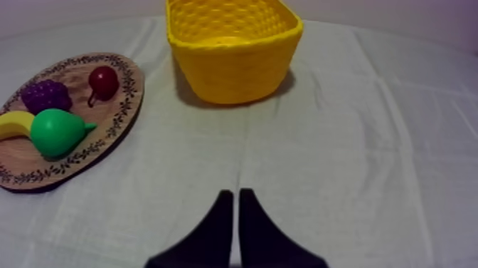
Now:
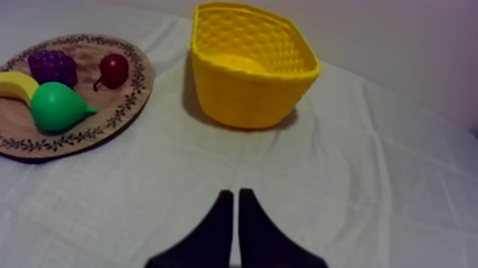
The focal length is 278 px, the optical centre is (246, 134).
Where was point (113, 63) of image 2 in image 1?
[100, 75]
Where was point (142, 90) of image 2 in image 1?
[135, 94]
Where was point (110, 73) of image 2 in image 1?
[100, 85]
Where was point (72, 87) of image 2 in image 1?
[68, 110]
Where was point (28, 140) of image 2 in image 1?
[37, 170]
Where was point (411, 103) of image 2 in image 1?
[409, 41]
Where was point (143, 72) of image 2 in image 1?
[132, 76]
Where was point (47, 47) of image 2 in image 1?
[37, 80]
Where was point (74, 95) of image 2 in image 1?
[70, 116]
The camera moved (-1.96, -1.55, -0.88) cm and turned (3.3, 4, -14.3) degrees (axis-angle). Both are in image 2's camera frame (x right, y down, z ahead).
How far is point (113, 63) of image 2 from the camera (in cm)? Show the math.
Match in image 1: (100, 75)
Lens distortion: too large to triangulate
Estimated depth ≈ 36.1 cm
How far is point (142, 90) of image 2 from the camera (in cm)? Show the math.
Match in image 1: (135, 94)
Lens distortion: too large to triangulate
Estimated depth ≈ 37.9 cm
